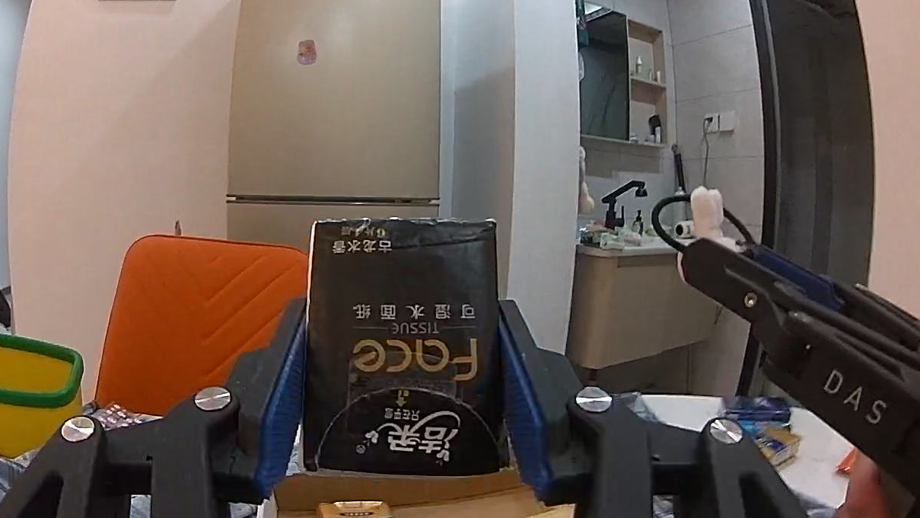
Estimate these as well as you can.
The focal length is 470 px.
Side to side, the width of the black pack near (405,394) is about 4.3 cm.
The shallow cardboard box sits 31.4 cm from the camera.
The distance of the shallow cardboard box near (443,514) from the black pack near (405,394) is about 31.3 cm.
